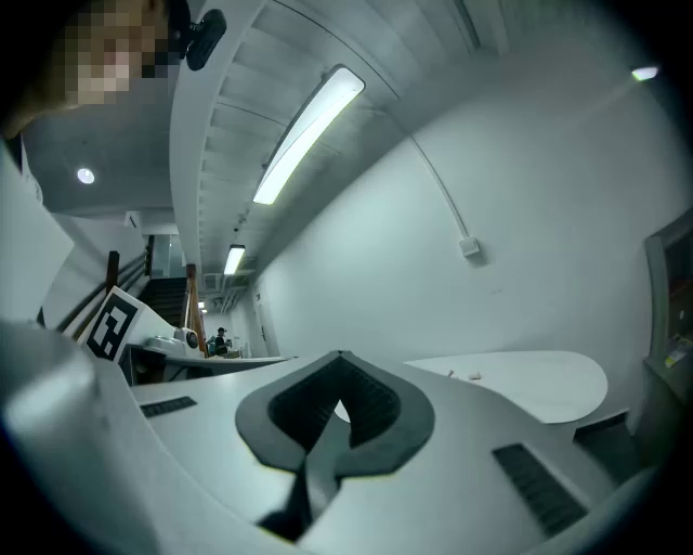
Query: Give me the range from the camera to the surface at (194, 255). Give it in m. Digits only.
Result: 2.23
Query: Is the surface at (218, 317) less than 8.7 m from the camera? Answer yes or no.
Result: yes
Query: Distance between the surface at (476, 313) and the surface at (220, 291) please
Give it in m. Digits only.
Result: 5.59
